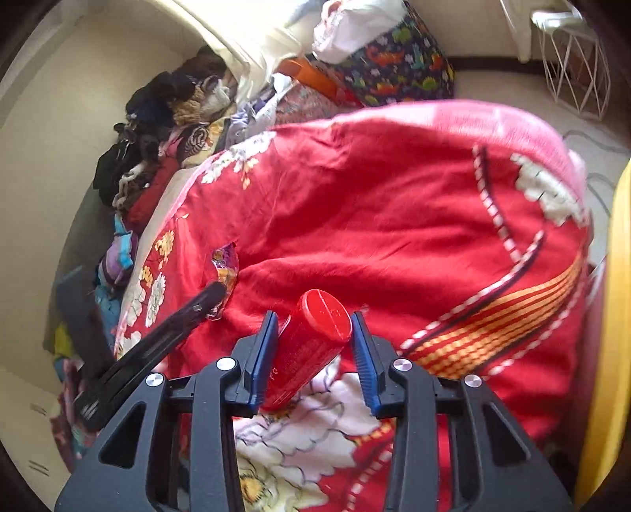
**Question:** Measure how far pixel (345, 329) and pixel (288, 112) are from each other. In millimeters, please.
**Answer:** about 1247 millimeters

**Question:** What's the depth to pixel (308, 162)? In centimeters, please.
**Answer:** about 23.0 centimeters

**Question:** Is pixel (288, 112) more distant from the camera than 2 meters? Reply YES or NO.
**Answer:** NO

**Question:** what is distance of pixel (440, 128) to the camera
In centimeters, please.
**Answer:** about 17.2 centimeters

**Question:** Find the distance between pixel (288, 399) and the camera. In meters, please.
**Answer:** about 0.133 meters

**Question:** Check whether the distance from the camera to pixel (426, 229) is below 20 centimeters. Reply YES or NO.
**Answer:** YES

